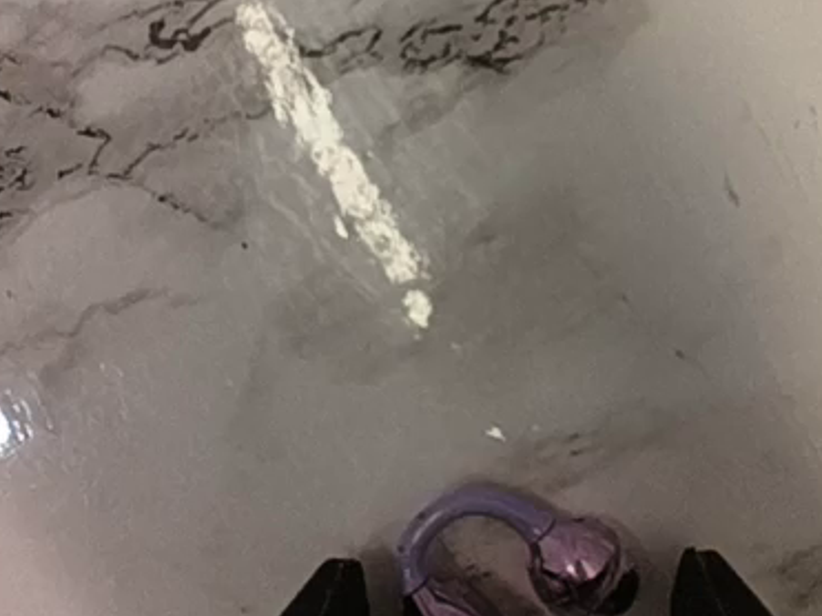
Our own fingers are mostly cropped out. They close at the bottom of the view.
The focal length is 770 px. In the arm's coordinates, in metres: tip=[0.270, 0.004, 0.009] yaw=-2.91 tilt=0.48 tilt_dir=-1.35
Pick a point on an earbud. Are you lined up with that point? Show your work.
Earbud: pixel (581, 568)
Where the gripper would land: (523, 587)
Error right in the picture ≈ 0.007 m
Error up in the picture ≈ 0.007 m
Picture right, in the arm's axes = (cos(yaw), sin(yaw)) = (cos(-2.91), sin(-2.91)) = (-0.973, -0.230)
Picture up, in the arm's axes = (-sin(yaw), cos(yaw)) = (0.230, -0.973)
Move = error right × picture right + error up × picture up = 0.007 × (-0.973, -0.230) + 0.007 × (0.230, -0.973) = (-0.005, -0.008) m
New position = tip + move = (0.270, 0.004) + (-0.005, -0.008) = (0.265, -0.004) m
Length of the move = √((-0.005)² + (-0.008)²) = 0.009 m
Lined up (within 0.02 m)? 0.009 < 0.02, so yes
